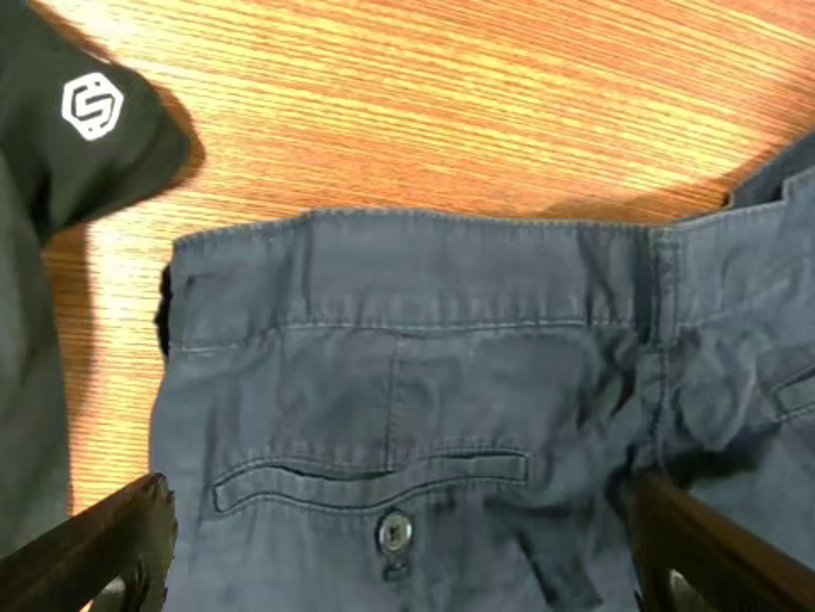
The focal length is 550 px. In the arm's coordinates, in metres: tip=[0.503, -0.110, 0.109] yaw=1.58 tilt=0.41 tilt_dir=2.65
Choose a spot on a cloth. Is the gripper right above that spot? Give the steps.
Cloth: pixel (442, 371)
Where the gripper would land: (342, 368)
Gap right in the image ≈ 0.039 m
Gap up in the image ≈ -0.003 m
Image right, in the arm's axes = (cos(yaw), sin(yaw)) = (cos(1.58), sin(1.58)) = (-0.009, 1.000)
Image up, in the arm's axes = (-sin(yaw), cos(yaw)) = (-1.000, -0.009)
Move = gap right × image right + gap up × image up = 0.039 × (-0.009, 1.000) + (-0.003) × (-1.000, -0.009) = (0.003, 0.039) m
Goal = tip + move = (0.503, -0.110) + (0.003, 0.039) = (0.506, -0.071) m
Length of the move = √(0.003² + 0.039²) = 0.039 m
Lined up (within 0.02 m)? 0.039 ≥ 0.02, so no
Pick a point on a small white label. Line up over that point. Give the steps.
Small white label: pixel (90, 94)
Where the gripper would land: (342, 368)
Gap right in the image ≈ -0.076 m
Gap up in the image ≈ 0.089 m
Image right, in the arm's axes = (cos(yaw), sin(yaw)) = (cos(1.58), sin(1.58)) = (-0.009, 1.000)
Image up, in the arm's axes = (-sin(yaw), cos(yaw)) = (-1.000, -0.009)
Move = gap right × image right + gap up × image up = -0.076 × (-0.009, 1.000) + 0.089 × (-1.000, -0.009) = (-0.088, -0.077) m
Goal = tip + move = (0.503, -0.110) + (-0.088, -0.077) = (0.415, -0.187) m
Length of the move = √((-0.088)² + (-0.077)²) = 0.117 m
Lined up before the move (within 0.02 m)? 0.117 ≥ 0.02, so no
